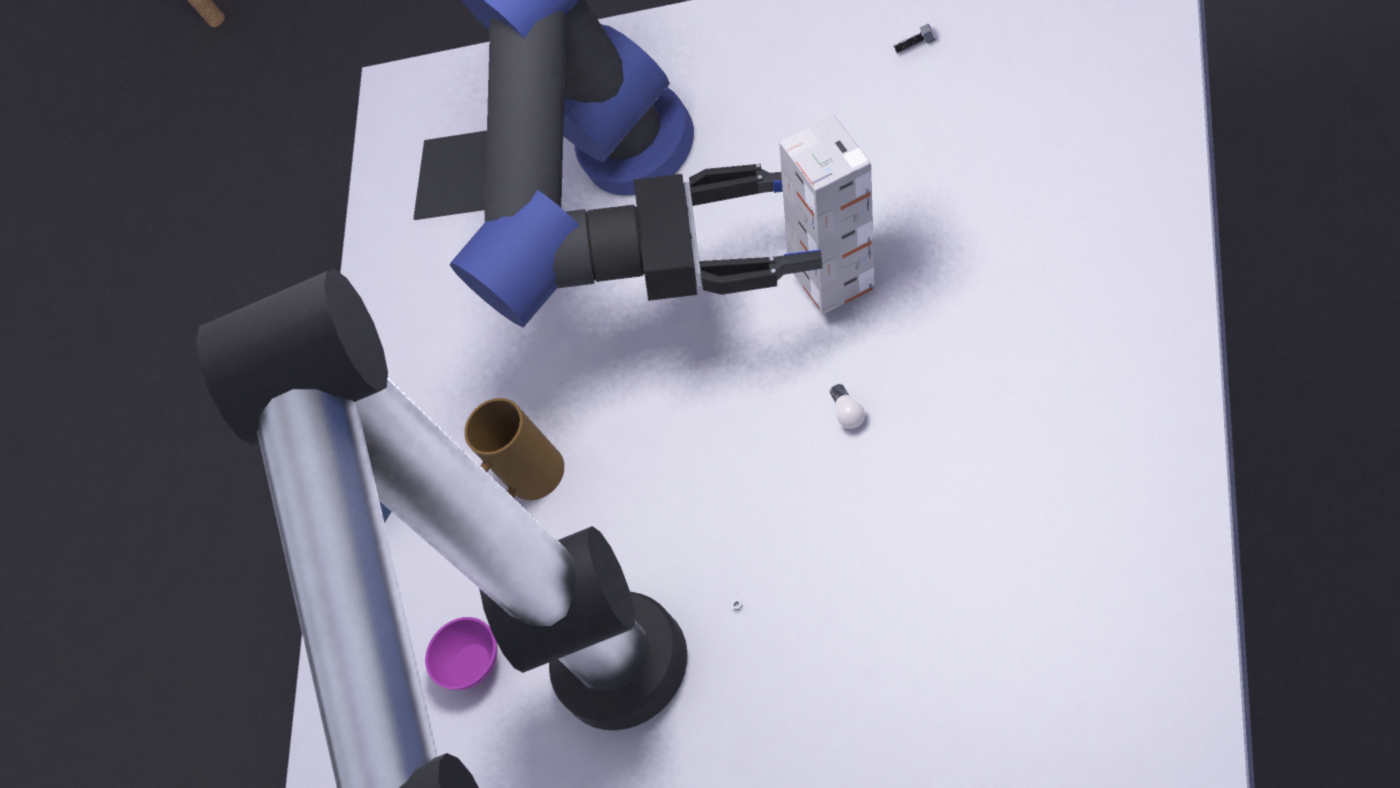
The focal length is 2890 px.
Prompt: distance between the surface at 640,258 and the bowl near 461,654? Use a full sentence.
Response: The vector from the surface at 640,258 to the bowl near 461,654 has a length of 0.5 metres.

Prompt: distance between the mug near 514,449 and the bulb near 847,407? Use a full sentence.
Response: The vector from the mug near 514,449 to the bulb near 847,407 has a length of 0.3 metres.

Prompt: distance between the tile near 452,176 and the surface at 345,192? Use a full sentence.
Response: The vector from the tile near 452,176 to the surface at 345,192 has a length of 0.9 metres.

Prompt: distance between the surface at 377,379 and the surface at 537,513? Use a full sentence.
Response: The vector from the surface at 377,379 to the surface at 537,513 has a length of 0.8 metres.

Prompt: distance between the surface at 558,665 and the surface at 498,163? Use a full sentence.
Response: The vector from the surface at 558,665 to the surface at 498,163 has a length of 0.5 metres.

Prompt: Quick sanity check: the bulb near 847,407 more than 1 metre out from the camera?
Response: yes

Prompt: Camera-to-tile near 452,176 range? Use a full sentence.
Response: Measured from the camera, the tile near 452,176 is 3.3 metres away.

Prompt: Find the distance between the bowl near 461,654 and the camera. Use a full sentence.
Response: The scene depth at the bowl near 461,654 is 3.0 metres.

